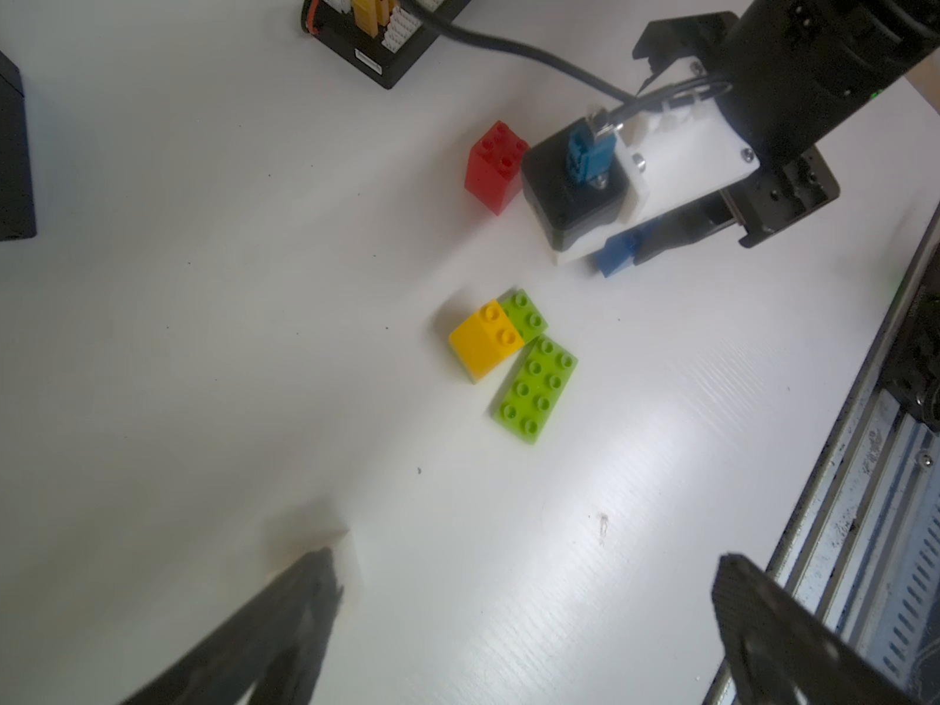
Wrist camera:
Along where the gripper points, the separation between its tips and the yellow square brick at [484, 338] is one hundred forty-five millimetres.
The side offset from the fingertips to the yellow square brick at [484, 338] works out to twenty-three millimetres to the left.
